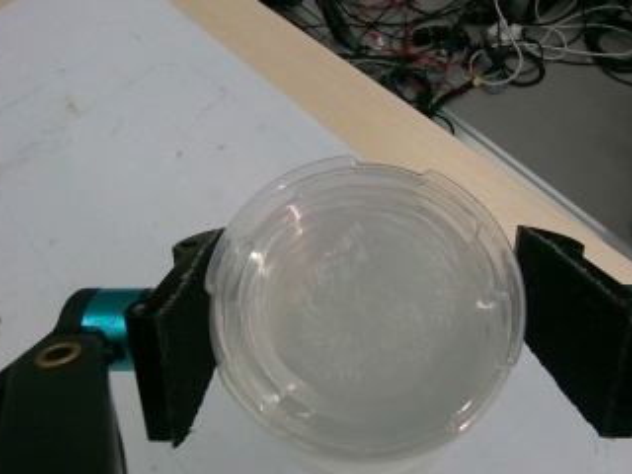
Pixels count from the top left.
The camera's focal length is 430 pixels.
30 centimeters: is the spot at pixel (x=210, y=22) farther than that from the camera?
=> yes
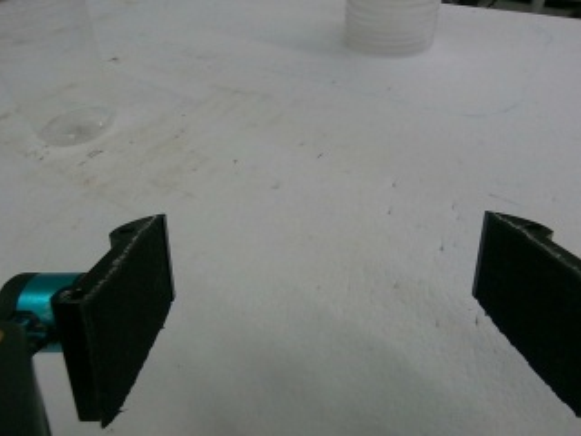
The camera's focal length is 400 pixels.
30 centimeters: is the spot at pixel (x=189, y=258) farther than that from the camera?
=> no
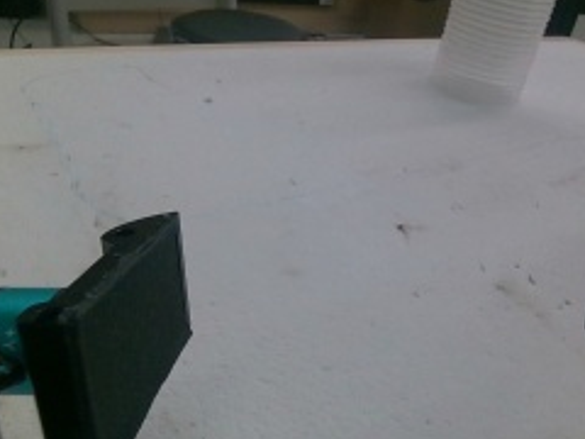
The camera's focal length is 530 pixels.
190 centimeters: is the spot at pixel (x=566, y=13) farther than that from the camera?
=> no
